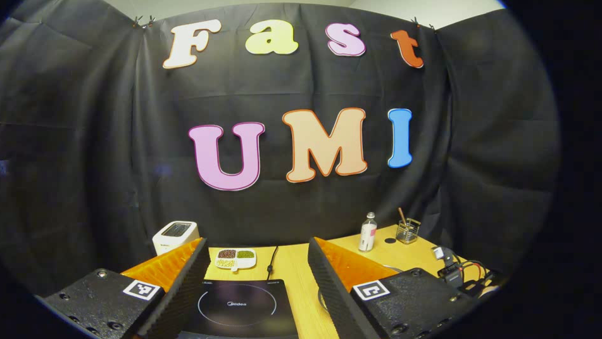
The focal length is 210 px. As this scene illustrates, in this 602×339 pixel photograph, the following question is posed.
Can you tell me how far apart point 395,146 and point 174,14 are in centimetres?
135.9

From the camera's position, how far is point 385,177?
0.843m

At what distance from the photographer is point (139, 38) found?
0.564m

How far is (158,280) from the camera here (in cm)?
7.1

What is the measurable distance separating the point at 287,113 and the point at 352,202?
493mm

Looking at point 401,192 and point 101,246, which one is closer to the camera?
point 101,246

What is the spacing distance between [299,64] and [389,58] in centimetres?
45.7

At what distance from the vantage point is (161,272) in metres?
0.079

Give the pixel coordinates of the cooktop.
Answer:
(238, 314)

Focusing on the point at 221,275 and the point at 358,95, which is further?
the point at 358,95

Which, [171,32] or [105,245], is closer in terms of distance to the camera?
[105,245]

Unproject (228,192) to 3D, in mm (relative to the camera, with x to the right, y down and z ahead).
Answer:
(-285, 111, 763)

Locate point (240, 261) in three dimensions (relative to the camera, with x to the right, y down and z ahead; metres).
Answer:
(-0.203, 0.392, 0.654)

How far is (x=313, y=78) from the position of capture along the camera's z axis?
72.9cm

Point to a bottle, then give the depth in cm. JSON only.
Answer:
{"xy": [368, 231], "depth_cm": 69.9}

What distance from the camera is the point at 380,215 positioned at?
35.00 inches

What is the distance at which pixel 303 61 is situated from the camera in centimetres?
71.7

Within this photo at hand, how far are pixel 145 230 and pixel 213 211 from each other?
14.07 inches

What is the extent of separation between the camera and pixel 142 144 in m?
0.649
